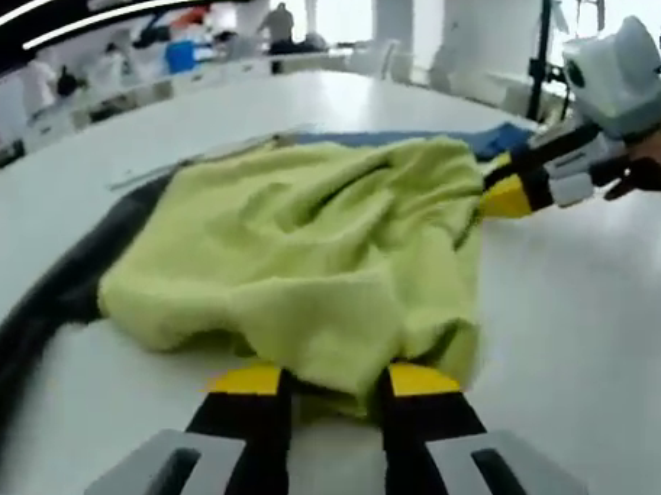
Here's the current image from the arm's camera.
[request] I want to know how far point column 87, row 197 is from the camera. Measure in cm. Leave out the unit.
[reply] 27.7
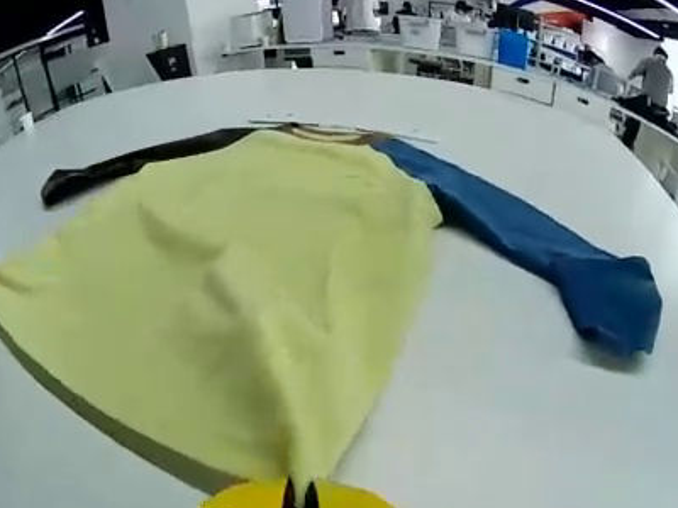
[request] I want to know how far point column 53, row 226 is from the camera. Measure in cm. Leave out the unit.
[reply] 30.1
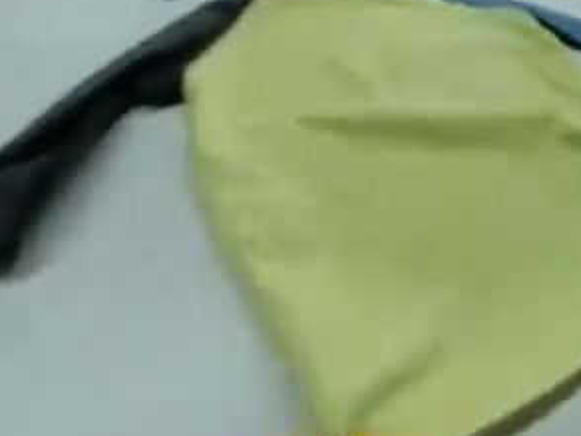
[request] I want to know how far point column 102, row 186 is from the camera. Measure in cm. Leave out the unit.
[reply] 21.6
